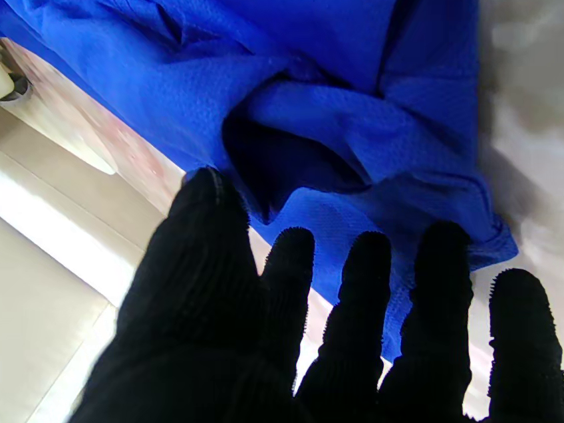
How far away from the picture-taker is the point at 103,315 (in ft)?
1.74

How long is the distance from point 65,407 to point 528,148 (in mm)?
577

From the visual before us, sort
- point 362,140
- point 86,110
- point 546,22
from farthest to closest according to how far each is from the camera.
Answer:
point 86,110, point 362,140, point 546,22

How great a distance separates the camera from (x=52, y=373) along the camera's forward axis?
1.600 ft

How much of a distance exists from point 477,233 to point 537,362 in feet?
0.13

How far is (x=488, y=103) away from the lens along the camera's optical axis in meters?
0.10

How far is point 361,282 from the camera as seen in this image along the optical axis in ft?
0.41

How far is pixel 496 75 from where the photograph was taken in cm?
9.2

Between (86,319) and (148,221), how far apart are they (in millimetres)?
164

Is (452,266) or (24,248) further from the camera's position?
(24,248)

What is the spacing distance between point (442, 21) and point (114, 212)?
588 millimetres

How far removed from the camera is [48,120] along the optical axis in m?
0.60

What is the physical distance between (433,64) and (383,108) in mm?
16

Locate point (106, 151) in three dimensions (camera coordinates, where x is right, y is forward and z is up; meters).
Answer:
(-0.253, 0.543, 0.086)

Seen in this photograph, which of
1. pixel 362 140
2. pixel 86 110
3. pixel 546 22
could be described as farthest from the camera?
pixel 86 110

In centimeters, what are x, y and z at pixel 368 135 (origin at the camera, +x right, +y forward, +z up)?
(2.5, 10.2, 2.1)

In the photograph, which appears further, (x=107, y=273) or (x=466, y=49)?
(x=107, y=273)

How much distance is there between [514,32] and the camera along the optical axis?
8.3 cm

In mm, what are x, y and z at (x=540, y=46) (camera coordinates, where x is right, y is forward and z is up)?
(60, 81, 38)

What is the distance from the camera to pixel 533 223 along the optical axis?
113mm

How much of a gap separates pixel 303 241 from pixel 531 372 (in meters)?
0.08

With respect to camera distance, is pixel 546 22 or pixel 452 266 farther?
pixel 452 266

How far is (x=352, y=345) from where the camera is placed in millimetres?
111
